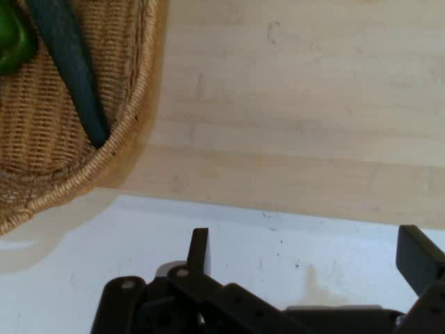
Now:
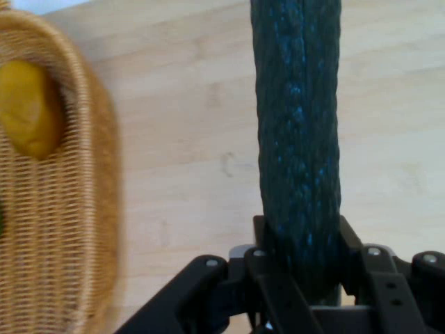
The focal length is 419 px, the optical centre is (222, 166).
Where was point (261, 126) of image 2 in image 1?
out of view
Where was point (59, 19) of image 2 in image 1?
out of view
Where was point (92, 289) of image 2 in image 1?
[143, 92]
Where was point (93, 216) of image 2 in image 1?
[154, 29]
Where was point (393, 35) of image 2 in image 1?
out of view
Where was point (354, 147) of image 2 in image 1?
[393, 32]
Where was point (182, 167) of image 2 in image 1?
[228, 29]
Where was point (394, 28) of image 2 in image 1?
out of view
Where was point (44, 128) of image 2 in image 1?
out of view
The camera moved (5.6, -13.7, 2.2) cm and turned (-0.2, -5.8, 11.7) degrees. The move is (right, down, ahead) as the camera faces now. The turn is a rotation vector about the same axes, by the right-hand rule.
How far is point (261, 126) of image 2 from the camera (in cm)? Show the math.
In image 1: out of view, so can't triangulate
Estimated depth ≈ 15.5 cm
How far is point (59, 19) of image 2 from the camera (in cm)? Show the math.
In image 1: out of view, so can't triangulate
Estimated depth ≈ 46.0 cm
